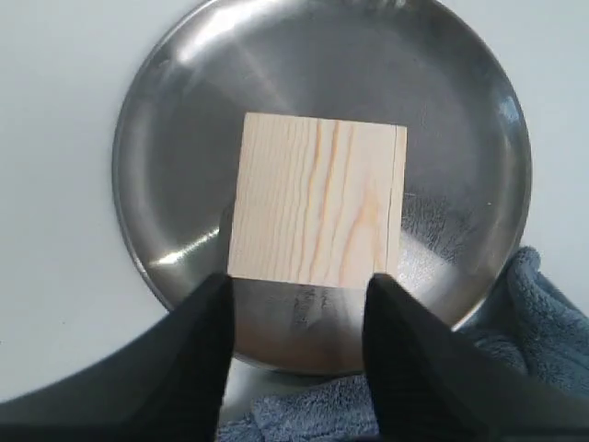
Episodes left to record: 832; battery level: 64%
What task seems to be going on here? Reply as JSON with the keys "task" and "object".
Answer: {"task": "picking up or placing a block on a metal plate", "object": "square wooden block"}
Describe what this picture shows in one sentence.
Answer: A square piece of light wood sits on a round, shiny metal plate on a white surface, with a dark blue-grey cloth beside it and two dark gripper fingers at the bottom of the view.
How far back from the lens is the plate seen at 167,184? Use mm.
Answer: 295 millimetres
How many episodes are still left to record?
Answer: There are 832 episodes left to record.
